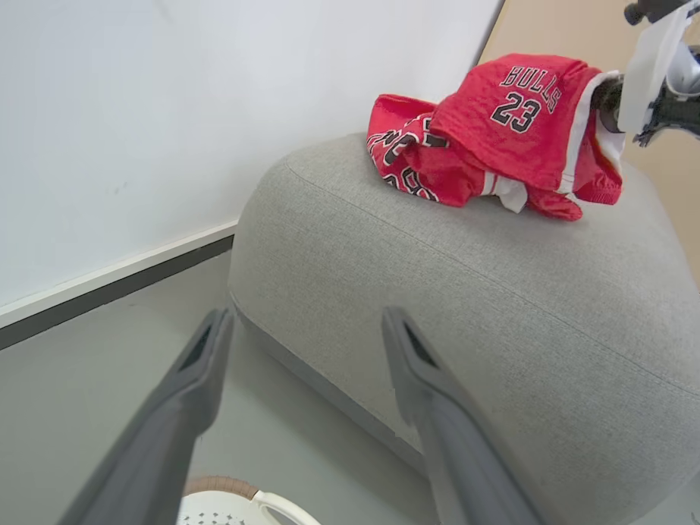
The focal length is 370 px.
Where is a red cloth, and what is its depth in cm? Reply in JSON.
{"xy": [512, 141], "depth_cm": 35.4}
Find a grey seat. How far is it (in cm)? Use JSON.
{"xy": [552, 304], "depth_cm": 33.7}
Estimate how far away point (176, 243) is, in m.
0.70
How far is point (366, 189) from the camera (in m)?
0.42
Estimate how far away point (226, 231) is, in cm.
78.4
